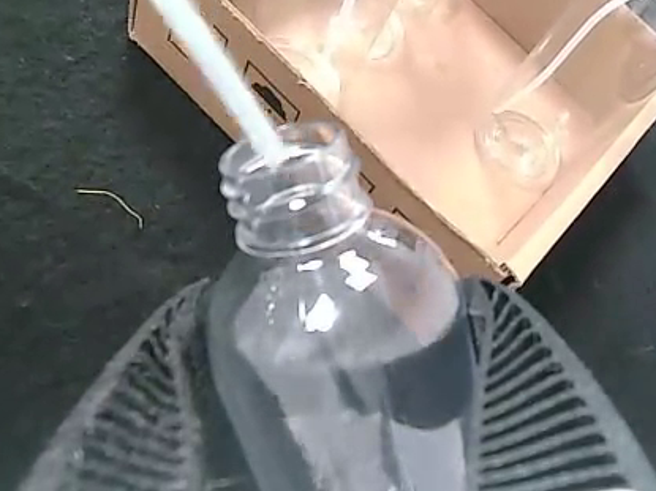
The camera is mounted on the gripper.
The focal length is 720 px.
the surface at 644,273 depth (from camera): 28.0 cm.
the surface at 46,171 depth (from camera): 22.3 cm.
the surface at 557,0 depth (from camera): 29.5 cm.
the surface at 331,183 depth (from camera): 12.1 cm.
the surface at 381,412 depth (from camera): 11.9 cm.
